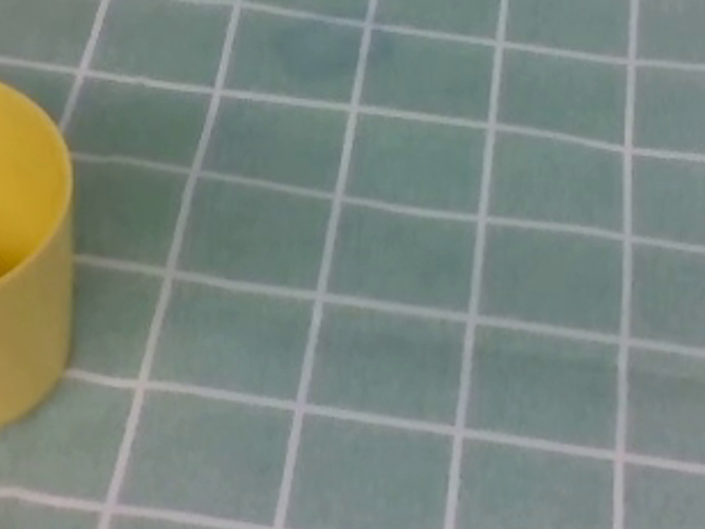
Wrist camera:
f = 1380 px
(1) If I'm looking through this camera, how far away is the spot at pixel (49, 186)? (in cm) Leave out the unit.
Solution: 37.1
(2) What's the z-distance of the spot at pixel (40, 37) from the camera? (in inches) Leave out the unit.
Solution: 19.1
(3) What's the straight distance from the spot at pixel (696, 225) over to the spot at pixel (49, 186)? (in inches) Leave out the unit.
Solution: 8.5
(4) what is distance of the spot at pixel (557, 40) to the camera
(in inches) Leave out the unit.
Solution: 19.8
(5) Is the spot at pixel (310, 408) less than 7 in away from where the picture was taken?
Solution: no
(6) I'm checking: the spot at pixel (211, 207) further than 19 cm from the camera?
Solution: yes
